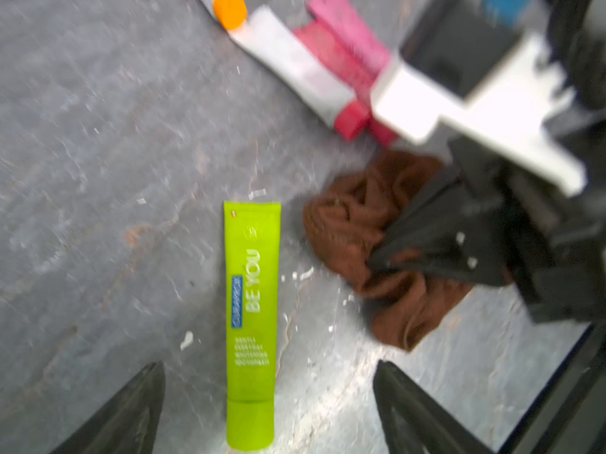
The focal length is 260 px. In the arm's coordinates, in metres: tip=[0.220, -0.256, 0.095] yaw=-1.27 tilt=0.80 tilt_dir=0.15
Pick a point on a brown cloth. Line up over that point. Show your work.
Brown cloth: pixel (347, 216)
Going straight down, the gripper lands at: (251, 350)
Offset right in the image ≈ 0.070 m
Offset up in the image ≈ 0.086 m
Image right, in the arm's axes = (cos(yaw), sin(yaw)) = (cos(-1.27), sin(-1.27)) = (0.296, -0.955)
Image up, in the arm's axes = (-sin(yaw), cos(yaw)) = (0.955, 0.296)
Move = offset right × image right + offset up × image up = 0.070 × (0.296, -0.955) + 0.086 × (0.955, 0.296) = (0.103, -0.041) m
Target = tip + move = (0.220, -0.256) + (0.103, -0.041) = (0.323, -0.297) m
Length of the move = √(0.103² + (-0.041)²) = 0.111 m
Lined up before moving (within 0.02 m)? 0.111 ≥ 0.02, so no
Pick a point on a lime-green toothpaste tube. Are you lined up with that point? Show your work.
Lime-green toothpaste tube: pixel (251, 220)
Going straight down, the gripper lands at: (251, 350)
Offset right in the image ≈ -0.001 m
Offset up in the image ≈ 0.086 m
Image right, in the arm's axes = (cos(yaw), sin(yaw)) = (cos(-1.27), sin(-1.27)) = (0.296, -0.955)
Image up, in the arm's axes = (-sin(yaw), cos(yaw)) = (0.955, 0.296)
Move = offset right × image right + offset up × image up = -0.001 × (0.296, -0.955) + 0.086 × (0.955, 0.296) = (0.082, 0.026) m
Target = tip + move = (0.220, -0.256) + (0.082, 0.026) = (0.302, -0.230) m
Length of the move = √(0.082² + 0.026²) = 0.086 m
Lined up (within 0.02 m)? 0.086 ≥ 0.02, so no
